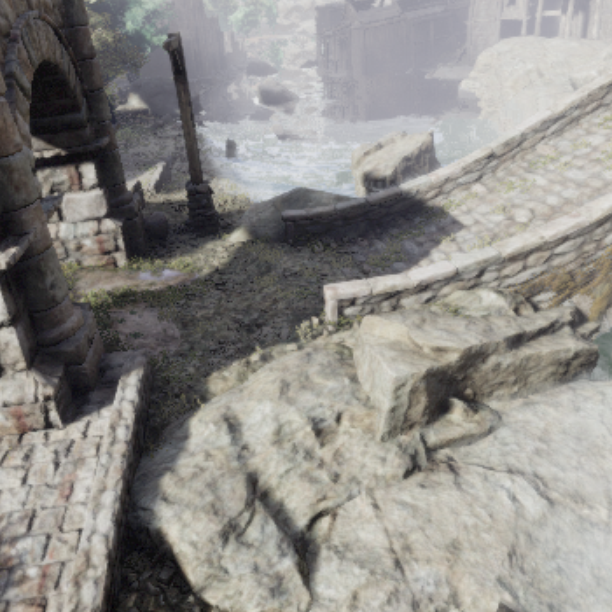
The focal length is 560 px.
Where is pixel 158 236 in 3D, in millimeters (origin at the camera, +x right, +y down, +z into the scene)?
(-3697, -1739, 13404)

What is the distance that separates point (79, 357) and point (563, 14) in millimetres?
51523

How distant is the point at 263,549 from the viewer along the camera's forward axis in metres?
5.78

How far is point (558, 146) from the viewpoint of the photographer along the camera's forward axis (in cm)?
1247

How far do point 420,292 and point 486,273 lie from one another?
111 centimetres

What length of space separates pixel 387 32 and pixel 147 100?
33.3 meters

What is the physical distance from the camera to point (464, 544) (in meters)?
6.24

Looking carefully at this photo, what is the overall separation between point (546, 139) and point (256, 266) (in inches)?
272

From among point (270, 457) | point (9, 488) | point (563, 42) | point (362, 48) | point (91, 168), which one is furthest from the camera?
point (362, 48)

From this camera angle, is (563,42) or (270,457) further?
(563,42)

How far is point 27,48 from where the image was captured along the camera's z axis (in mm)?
7409

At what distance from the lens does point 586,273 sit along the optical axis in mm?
9873

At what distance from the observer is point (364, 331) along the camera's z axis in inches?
343

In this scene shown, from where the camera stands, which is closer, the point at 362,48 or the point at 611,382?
the point at 611,382

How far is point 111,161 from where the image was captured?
1146 centimetres

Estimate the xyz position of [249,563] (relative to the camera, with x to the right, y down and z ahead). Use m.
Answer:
(-0.59, 2.46, 5.60)

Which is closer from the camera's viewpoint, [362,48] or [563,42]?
[563,42]

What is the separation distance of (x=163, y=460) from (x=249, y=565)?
170 cm

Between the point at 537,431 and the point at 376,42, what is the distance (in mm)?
65942

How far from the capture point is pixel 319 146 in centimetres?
3211

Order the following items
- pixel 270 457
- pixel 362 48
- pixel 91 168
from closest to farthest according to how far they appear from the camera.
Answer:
pixel 270 457 < pixel 91 168 < pixel 362 48

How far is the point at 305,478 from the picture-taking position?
22.0 feet

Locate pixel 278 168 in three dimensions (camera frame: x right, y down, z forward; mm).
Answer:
(-1398, -6664, 26442)
